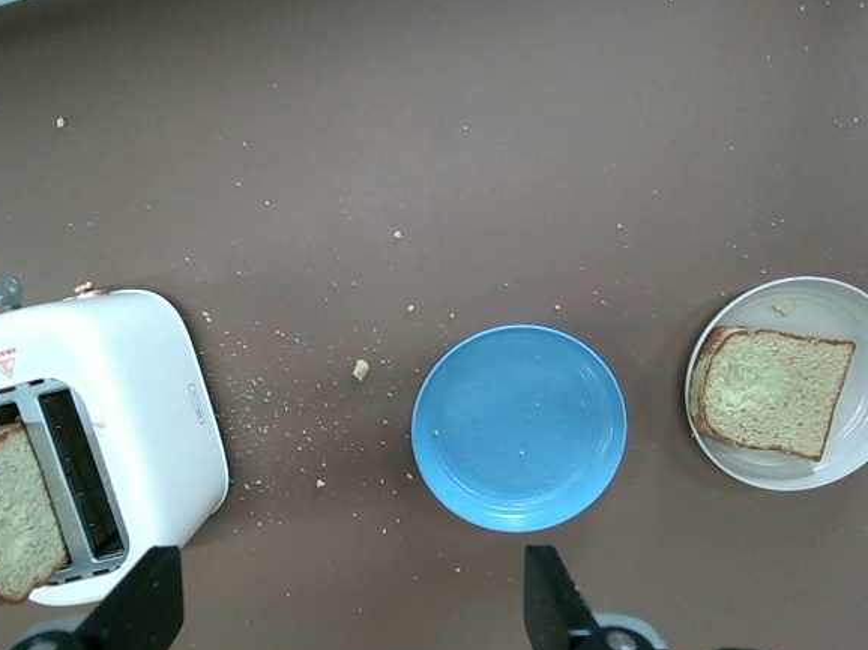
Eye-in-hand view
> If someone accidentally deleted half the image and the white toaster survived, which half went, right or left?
Right.
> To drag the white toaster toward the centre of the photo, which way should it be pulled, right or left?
Right.
